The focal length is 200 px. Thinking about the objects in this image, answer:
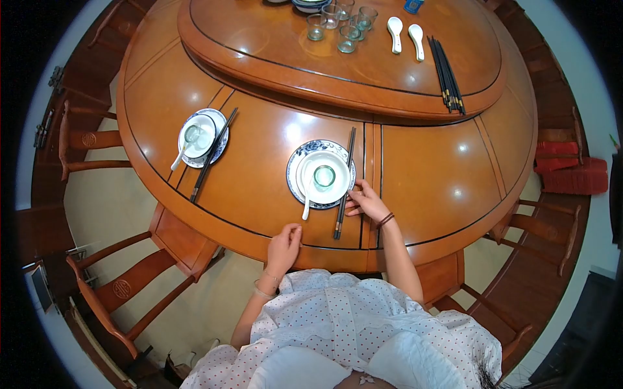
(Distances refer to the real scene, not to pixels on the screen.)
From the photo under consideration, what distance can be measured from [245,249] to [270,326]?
0.315 meters

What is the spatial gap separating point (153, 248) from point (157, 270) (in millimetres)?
148

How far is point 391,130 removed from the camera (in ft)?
1.603

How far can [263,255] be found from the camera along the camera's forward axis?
49.9 cm

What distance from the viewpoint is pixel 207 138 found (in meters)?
0.443

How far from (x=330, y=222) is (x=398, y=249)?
0.183m

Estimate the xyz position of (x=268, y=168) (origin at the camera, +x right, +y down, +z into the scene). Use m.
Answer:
(-0.132, -0.075, 0.474)

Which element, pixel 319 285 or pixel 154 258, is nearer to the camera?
pixel 319 285

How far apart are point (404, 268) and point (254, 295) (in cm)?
31.4

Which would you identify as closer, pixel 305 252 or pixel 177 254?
pixel 305 252

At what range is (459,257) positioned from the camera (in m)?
0.894

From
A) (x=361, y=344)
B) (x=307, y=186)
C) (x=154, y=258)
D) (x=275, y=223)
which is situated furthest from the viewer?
(x=154, y=258)

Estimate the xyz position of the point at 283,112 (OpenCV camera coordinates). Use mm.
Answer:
(-100, -223, 473)

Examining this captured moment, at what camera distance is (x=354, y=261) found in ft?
1.634

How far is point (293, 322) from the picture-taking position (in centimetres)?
21.0

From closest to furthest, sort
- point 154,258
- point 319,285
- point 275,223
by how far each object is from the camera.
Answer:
1. point 319,285
2. point 275,223
3. point 154,258

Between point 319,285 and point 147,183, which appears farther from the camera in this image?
point 147,183

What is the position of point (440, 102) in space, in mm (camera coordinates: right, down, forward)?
(322, -262, 424)

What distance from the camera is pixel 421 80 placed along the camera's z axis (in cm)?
41.7

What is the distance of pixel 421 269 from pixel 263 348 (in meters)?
0.939

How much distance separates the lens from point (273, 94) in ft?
1.447

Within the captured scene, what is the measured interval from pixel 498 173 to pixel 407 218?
0.444 meters

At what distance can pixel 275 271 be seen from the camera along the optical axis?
0.381 metres
